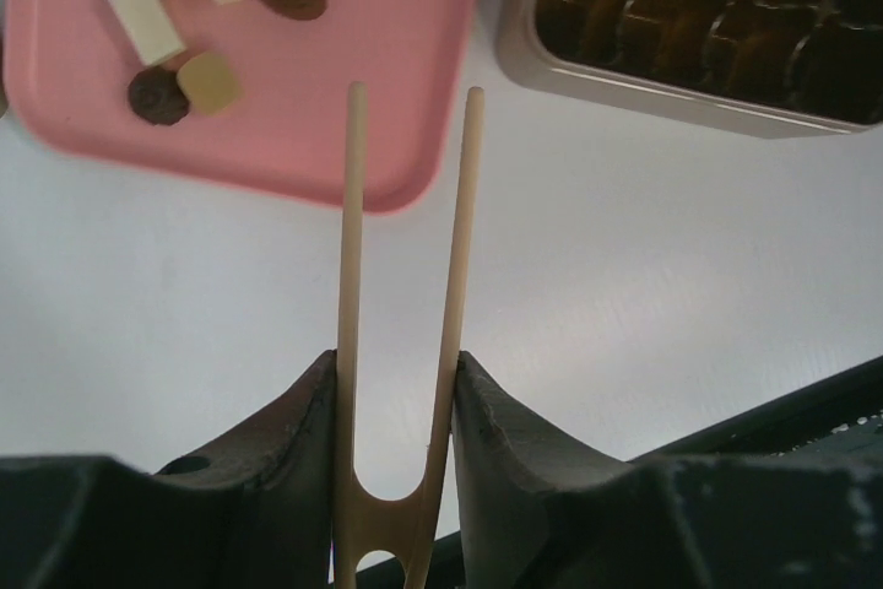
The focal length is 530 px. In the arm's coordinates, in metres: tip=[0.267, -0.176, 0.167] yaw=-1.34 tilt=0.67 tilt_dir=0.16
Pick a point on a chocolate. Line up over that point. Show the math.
Chocolate: at (160, 103)
Spot straight below the gripper: (385, 270)
Offset right in the image ≈ -0.111 m
Offset up in the image ≈ 0.089 m
Image right, in the arm's axes = (cos(yaw), sin(yaw)) = (cos(-1.34), sin(-1.34)) = (0.229, -0.973)
Image up, in the arm's axes = (-sin(yaw), cos(yaw)) = (0.973, 0.229)
Move = offset right · image right + offset up · image up = -0.111 · (0.229, -0.973) + 0.089 · (0.973, 0.229) = (0.061, 0.128) m
Target = tip + move = (0.267, -0.176) + (0.061, 0.128) = (0.328, -0.048) m
Distance to move = √(0.061² + 0.128²) = 0.142 m
Lined up to begin with (within 0.02 m)? 0.142 ≥ 0.02, so no
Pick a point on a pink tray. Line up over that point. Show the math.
Pink tray: at (267, 147)
Spot straight below the gripper: (385, 270)
Offset right in the image ≈ -0.062 m
Offset up in the image ≈ 0.068 m
Image right, in the arm's axes = (cos(yaw), sin(yaw)) = (cos(-1.34), sin(-1.34)) = (0.229, -0.973)
Image up, in the arm's axes = (-sin(yaw), cos(yaw)) = (0.973, 0.229)
Move = offset right · image right + offset up · image up = -0.062 · (0.229, -0.973) + 0.068 · (0.973, 0.229) = (0.052, 0.076) m
Target = tip + move = (0.267, -0.176) + (0.052, 0.076) = (0.319, -0.100) m
Distance to move = √(0.052² + 0.076²) = 0.092 m
Lined up to begin with (within 0.02 m)? 0.092 ≥ 0.02, so no
